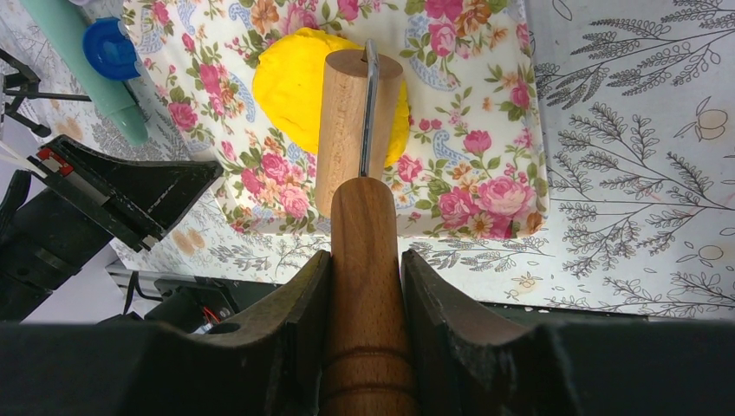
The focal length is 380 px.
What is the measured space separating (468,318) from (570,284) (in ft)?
0.61

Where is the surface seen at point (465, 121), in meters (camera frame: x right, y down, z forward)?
(0.053, -0.051, 0.212)

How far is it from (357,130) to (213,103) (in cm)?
18.4

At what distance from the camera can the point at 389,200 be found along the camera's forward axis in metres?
0.15

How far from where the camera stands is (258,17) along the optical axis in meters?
0.25

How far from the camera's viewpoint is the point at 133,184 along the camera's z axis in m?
0.30

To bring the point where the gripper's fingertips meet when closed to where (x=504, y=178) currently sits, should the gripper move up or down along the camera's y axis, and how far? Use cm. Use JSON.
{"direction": "up", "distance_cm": 3.8}

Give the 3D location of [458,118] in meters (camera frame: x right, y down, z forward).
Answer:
(0.049, -0.053, 0.212)

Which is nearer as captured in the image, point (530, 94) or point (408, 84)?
point (530, 94)

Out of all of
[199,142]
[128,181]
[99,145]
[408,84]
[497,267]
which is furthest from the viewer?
[99,145]

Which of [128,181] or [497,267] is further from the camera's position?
[128,181]

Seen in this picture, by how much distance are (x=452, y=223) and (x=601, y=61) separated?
0.12 m

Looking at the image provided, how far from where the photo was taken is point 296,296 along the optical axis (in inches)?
3.77

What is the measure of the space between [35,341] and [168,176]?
321mm

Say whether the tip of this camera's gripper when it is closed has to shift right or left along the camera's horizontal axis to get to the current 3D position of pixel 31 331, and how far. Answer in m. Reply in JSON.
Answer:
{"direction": "left", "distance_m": 0.030}

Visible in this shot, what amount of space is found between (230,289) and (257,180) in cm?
21.8

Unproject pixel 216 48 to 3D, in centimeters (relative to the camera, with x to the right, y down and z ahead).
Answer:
(-11.6, -12.2, 27.9)

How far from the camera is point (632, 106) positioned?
17.1cm

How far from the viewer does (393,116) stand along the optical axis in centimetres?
19.3

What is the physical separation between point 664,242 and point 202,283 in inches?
20.18

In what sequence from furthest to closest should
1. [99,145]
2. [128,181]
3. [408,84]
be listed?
[99,145] → [128,181] → [408,84]

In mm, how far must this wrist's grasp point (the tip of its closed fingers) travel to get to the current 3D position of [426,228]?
115

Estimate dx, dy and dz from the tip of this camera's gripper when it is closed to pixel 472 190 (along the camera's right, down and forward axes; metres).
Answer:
(0.064, -0.032, 0.083)

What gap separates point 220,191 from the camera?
368 mm

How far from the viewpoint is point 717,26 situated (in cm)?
14.5

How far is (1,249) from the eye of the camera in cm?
24.8

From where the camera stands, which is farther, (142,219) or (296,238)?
(296,238)
